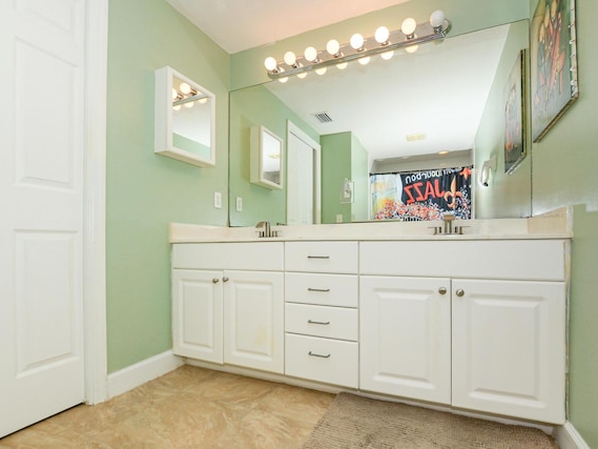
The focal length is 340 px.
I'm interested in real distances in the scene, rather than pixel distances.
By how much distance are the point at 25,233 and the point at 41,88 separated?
62 cm

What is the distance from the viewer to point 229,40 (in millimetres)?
2414

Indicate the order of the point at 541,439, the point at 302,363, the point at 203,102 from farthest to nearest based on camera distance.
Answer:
the point at 203,102, the point at 302,363, the point at 541,439

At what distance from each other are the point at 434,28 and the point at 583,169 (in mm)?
1247

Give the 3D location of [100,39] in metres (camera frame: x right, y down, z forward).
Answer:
(-0.97, -0.90, 1.61)

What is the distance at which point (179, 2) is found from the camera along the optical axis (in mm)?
2047

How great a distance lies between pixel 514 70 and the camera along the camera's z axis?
5.70 feet

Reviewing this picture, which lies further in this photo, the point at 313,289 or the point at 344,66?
the point at 344,66

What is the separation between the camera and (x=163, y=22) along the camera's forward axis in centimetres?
200

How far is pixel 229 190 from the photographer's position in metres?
2.51

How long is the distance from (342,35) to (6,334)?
2.40 meters

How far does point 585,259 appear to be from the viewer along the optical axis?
114cm

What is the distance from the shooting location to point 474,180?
189cm

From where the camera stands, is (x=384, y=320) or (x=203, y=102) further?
(x=203, y=102)

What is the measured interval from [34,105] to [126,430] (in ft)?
4.61

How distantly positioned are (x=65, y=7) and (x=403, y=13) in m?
1.81

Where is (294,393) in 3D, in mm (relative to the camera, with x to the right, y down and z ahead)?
(-22, 849, 1689)

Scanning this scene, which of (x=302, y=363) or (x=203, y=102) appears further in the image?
(x=203, y=102)

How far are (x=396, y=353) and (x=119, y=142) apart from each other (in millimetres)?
1695

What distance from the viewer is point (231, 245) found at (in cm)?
188

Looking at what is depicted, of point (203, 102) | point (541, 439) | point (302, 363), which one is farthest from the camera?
point (203, 102)

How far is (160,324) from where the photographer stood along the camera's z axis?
194 centimetres

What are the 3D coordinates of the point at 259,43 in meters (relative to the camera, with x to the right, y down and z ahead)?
(-0.29, -1.32, 2.45)
